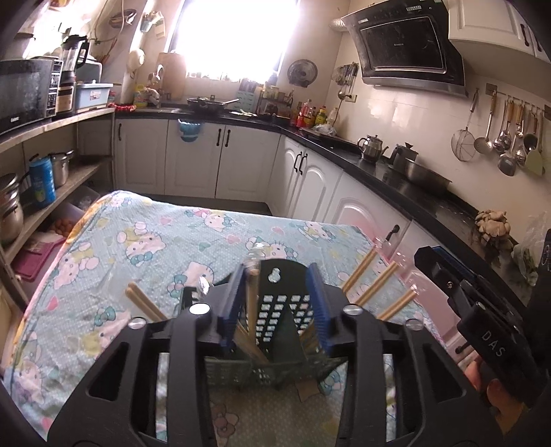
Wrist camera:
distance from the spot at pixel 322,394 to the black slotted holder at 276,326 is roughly 0.122 m
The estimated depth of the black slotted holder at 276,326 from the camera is 0.229 m.
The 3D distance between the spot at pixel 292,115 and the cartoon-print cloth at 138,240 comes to 1.792 m.
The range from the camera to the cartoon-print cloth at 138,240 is 0.366 m.
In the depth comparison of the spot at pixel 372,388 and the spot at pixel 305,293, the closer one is the spot at pixel 372,388.
